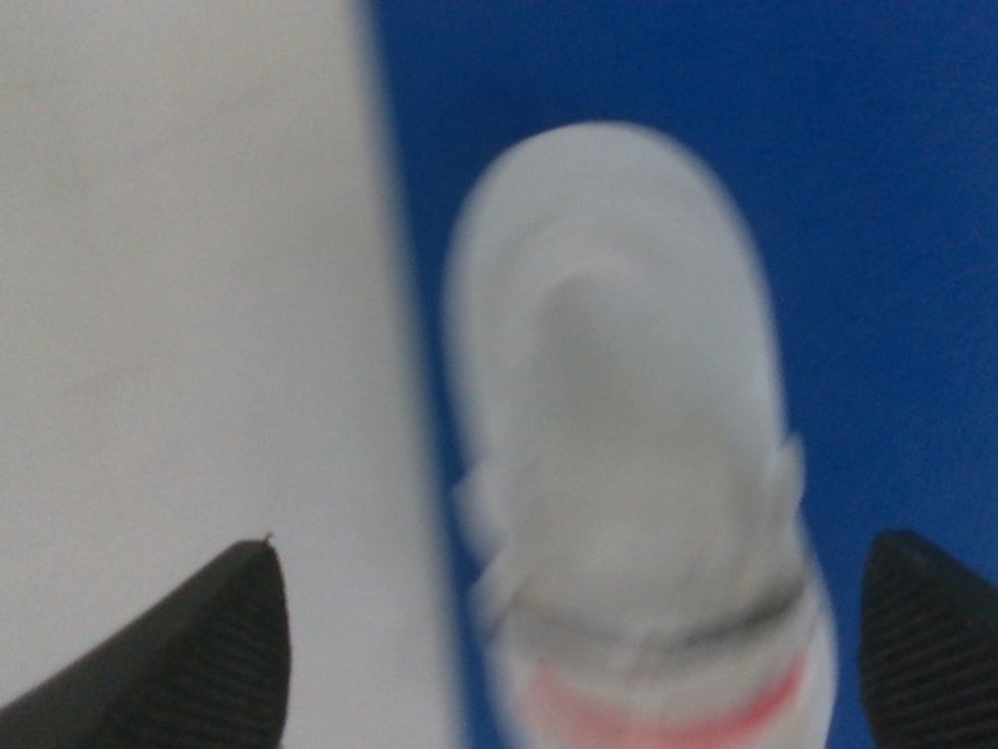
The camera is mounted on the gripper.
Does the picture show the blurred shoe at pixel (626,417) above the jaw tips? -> Yes.
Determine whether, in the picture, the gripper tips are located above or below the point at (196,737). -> Above.
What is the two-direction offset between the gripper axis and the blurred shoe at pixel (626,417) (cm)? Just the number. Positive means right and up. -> [+1.0, +0.7]
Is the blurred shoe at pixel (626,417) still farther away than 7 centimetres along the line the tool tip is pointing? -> No.
